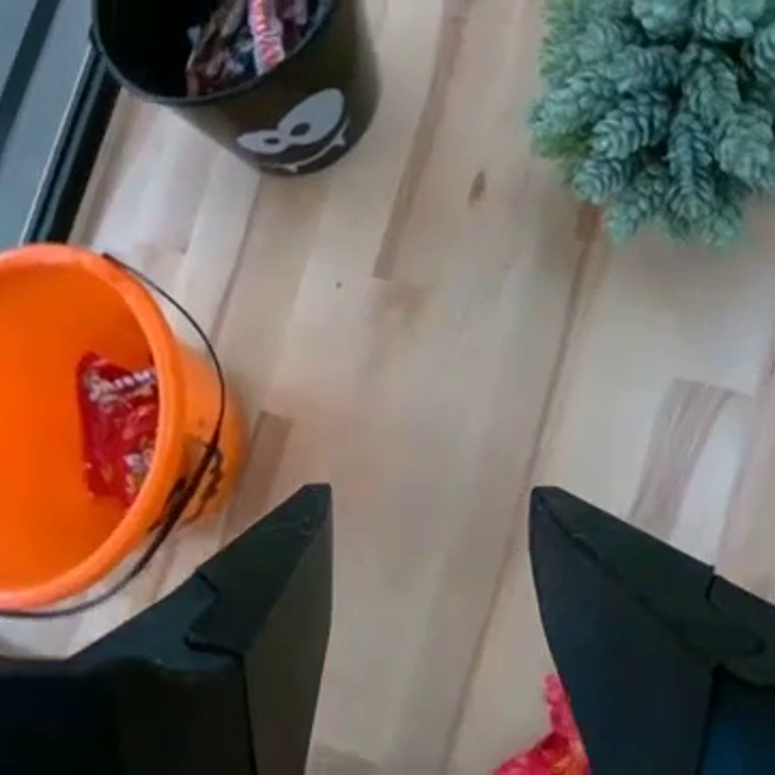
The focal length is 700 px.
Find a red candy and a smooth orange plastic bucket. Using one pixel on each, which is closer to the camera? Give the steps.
Red candy: at (117, 390), depth: about 40.1 cm
Smooth orange plastic bucket: at (11, 541), depth: about 35.5 cm
Compare the depths: 35.5 < 40.1
Closer: smooth orange plastic bucket
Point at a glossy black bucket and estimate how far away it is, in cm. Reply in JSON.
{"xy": [289, 119], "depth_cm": 37.7}
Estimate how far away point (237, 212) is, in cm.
45.7
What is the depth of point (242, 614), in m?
0.065
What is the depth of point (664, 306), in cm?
37.4
